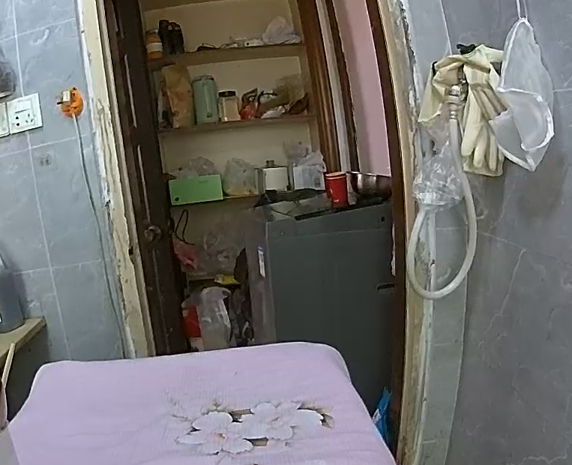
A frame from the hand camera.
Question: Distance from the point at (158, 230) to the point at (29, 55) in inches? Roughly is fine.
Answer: approx. 40 inches

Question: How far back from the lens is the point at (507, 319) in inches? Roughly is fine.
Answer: approx. 36 inches

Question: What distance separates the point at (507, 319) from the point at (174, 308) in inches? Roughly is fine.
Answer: approx. 52 inches

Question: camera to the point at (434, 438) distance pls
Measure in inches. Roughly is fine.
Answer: approx. 46 inches

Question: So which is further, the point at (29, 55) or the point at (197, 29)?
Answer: the point at (197, 29)

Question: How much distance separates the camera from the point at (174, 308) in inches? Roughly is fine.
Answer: approx. 71 inches

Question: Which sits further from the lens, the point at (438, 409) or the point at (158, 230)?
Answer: the point at (158, 230)

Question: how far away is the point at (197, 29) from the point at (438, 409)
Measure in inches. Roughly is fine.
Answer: approx. 81 inches

